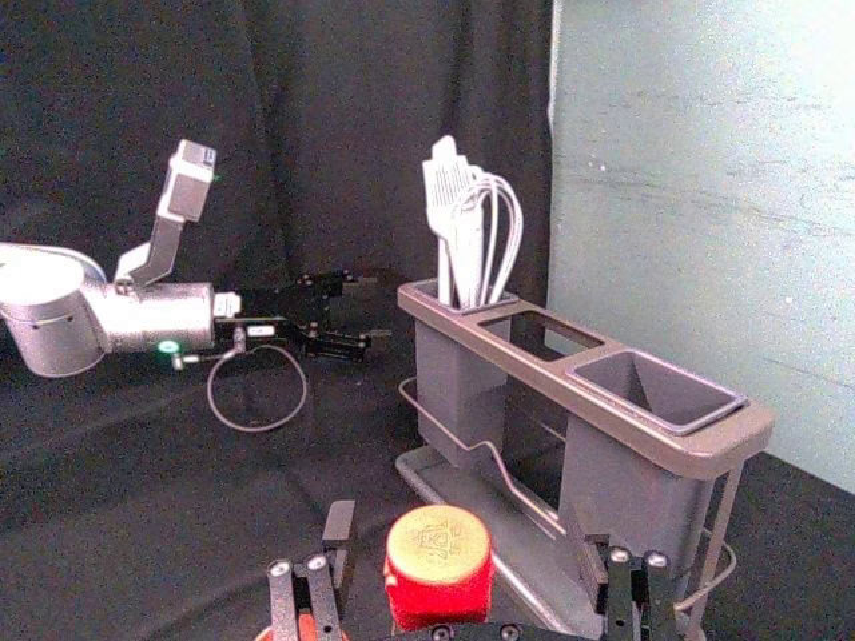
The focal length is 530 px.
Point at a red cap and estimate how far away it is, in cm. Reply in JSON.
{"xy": [437, 562], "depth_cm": 13.8}
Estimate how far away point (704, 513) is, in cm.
23.1
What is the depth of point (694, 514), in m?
0.228
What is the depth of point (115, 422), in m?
0.527
